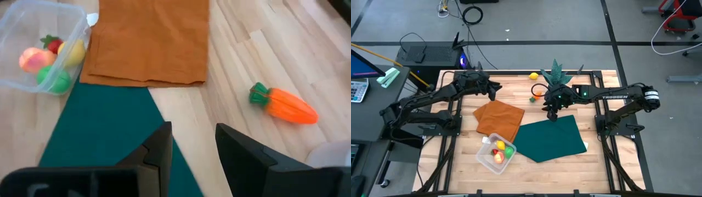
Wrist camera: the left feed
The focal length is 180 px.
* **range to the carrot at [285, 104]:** 239 mm
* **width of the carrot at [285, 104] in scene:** 39 mm
